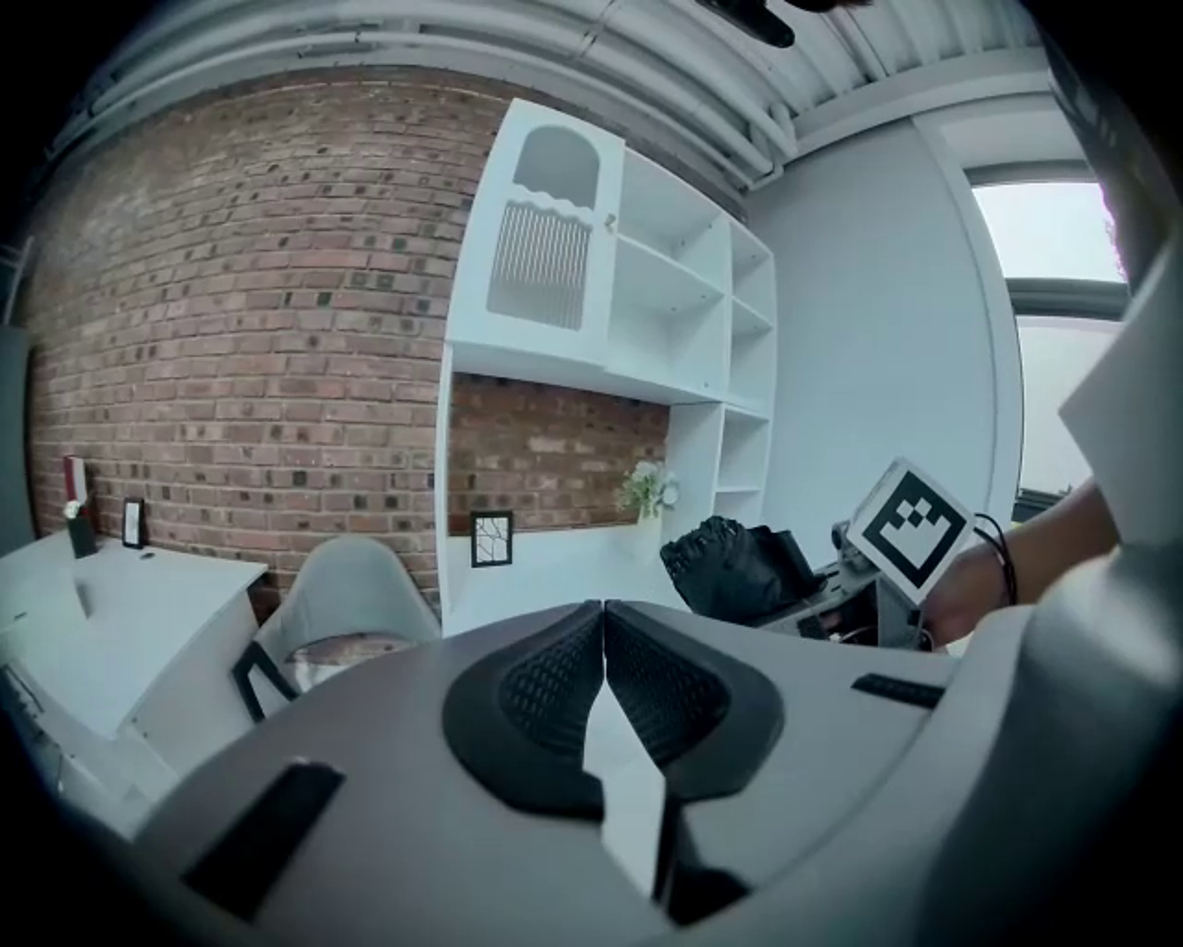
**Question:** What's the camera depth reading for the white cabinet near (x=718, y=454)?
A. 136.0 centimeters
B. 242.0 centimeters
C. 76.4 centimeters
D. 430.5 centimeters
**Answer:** C

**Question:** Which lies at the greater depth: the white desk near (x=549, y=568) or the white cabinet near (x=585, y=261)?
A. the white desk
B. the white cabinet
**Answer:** A

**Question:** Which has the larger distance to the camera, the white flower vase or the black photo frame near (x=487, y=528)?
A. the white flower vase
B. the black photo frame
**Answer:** A

